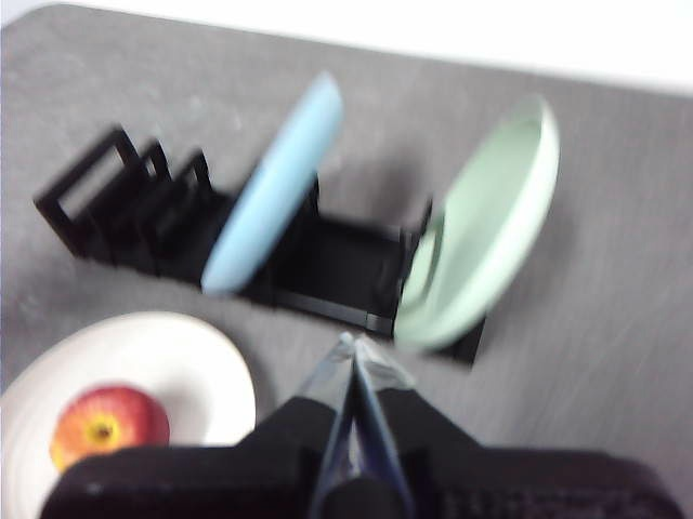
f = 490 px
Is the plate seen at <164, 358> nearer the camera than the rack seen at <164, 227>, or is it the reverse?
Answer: the plate
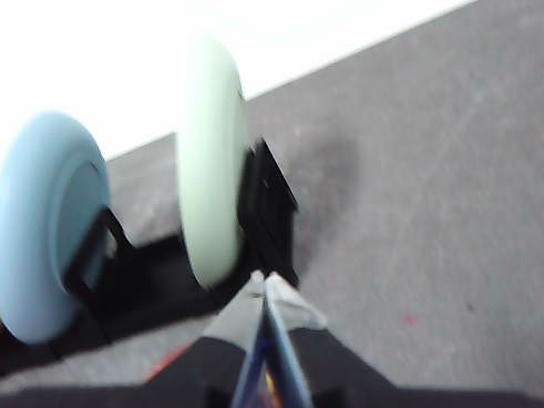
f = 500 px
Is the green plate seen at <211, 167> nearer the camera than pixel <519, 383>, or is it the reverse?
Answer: pixel <519, 383>
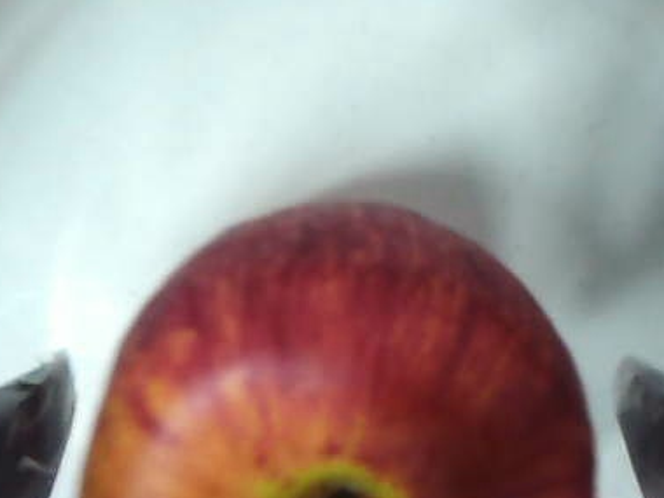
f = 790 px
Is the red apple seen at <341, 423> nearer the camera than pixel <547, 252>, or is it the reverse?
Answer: the red apple seen at <341, 423>
